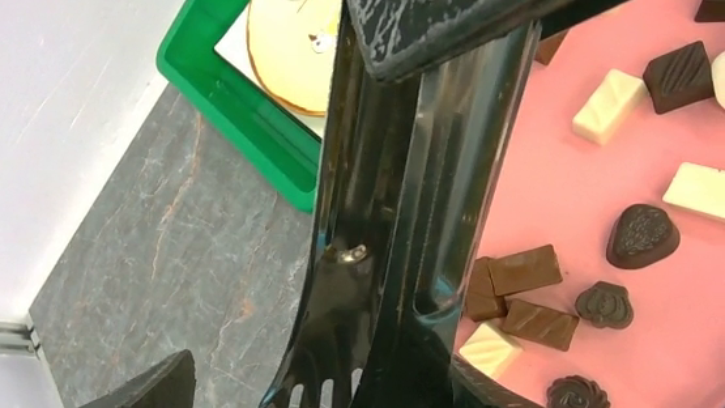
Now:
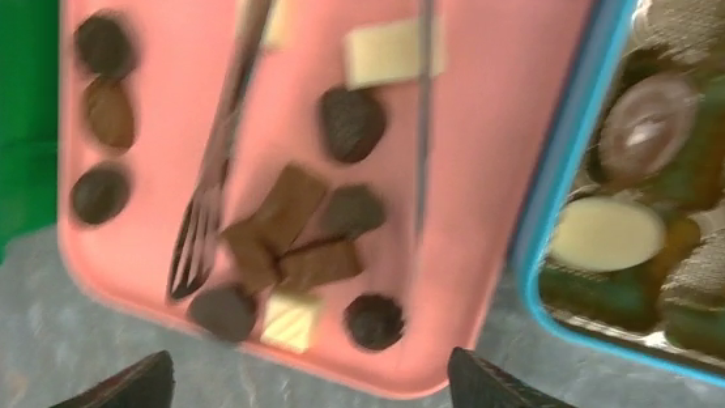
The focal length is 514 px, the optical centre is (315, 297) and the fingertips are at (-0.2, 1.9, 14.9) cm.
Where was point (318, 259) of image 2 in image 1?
[538, 316]
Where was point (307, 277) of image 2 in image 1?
[521, 325]
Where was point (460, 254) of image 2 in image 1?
[683, 383]
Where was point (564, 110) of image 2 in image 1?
out of view
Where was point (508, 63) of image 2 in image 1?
out of view
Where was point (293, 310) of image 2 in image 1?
[494, 342]
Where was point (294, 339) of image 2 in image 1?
[482, 364]
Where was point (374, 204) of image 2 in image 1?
[625, 308]
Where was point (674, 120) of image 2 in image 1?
out of view
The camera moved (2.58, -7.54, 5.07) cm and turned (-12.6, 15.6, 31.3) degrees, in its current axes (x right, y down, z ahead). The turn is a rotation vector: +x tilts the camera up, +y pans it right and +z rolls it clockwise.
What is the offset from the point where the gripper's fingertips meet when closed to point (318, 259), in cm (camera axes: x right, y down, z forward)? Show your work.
Same point in image 1: (538, 316)
Lens distortion: small
Without the rotation = (538, 316) rotated by (12.6, -15.6, -31.3) degrees = (346, 131)
Parallax in y = 131 - 259 = -128 px
Pixels from centre = 131 - 297 = -166 px
Depth = (focal length * move down - pixels from centre * move ahead) / parallax = (514 * (-7.54) - (-166) * 5.07) / (-128) = (-3875.56 - (-841.62)) / (-128) = -3033.94 / (-128) = 23.7 cm
Right of the camera = (x - centre x) * depth / focal length = (318 - 315) * 23.7 / 514 = 0.1 cm
Down from the camera = (y - centre y) * depth / focal length = (259 - 297) * 23.7 / 514 = -1.8 cm
Offset = (right, down, depth) - fingertips = (0.1, -1.8, 23.7) - (-0.2, 1.9, 14.9) = (0.3, -3.7, 8.8) cm
Would closing now pinch that exact spot? no
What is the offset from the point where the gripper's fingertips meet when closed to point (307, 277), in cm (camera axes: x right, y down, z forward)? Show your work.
Same point in image 1: (521, 325)
Lens distortion: small
Without the rotation = (521, 325) rotated by (12.6, -15.6, -31.3) degrees = (337, 146)
Parallax in y = 146 - 277 = -131 px
Pixels from centre = 146 - 297 = -151 px
Depth = (focal length * move down - pixels from centre * move ahead) / parallax = (514 * (-7.54) - (-151) * 5.07) / (-131) = (-3875.56 - (-765.57)) / (-131) = -3109.99 / (-131) = 23.7 cm
Right of the camera = (x - centre x) * depth / focal length = (307 - 315) * 23.7 / 514 = -0.4 cm
Down from the camera = (y - centre y) * depth / focal length = (277 - 297) * 23.7 / 514 = -0.9 cm
Offset = (right, down, depth) - fingertips = (-0.4, -0.9, 23.7) - (-0.2, 1.9, 14.9) = (-0.2, -2.8, 8.8) cm
Would closing now pinch that exact spot? no
